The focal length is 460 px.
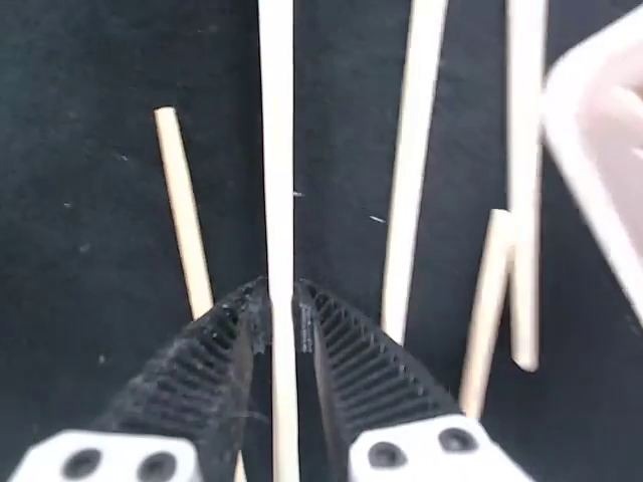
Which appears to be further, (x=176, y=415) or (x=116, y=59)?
(x=116, y=59)

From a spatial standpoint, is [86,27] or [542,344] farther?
[542,344]

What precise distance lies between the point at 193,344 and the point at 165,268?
1.57 inches

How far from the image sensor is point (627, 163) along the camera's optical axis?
0.12m

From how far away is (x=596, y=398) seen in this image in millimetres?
151

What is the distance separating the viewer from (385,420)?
85mm

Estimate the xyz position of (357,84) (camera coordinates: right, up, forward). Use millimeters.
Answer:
(12, 43, 132)

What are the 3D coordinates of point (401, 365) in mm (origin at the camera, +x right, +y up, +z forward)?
(18, -27, 96)

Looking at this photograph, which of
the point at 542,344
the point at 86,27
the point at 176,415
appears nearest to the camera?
the point at 176,415

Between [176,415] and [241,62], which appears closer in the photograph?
[176,415]

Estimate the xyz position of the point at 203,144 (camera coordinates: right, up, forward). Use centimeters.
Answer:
(-3.2, 2.6, 13.0)

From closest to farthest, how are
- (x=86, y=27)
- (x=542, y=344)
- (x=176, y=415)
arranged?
(x=176, y=415) → (x=86, y=27) → (x=542, y=344)

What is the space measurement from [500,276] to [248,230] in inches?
3.11

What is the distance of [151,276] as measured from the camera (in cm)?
13.3

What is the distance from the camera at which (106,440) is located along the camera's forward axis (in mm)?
75

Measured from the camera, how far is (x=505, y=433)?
149mm

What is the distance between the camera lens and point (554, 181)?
0.14m

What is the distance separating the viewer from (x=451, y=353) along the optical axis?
0.14 meters

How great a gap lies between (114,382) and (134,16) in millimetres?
104

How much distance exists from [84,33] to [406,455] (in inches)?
5.05

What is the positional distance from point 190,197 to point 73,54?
4.9 cm

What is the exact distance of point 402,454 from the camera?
7.5cm

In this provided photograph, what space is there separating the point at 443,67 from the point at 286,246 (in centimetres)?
6.9
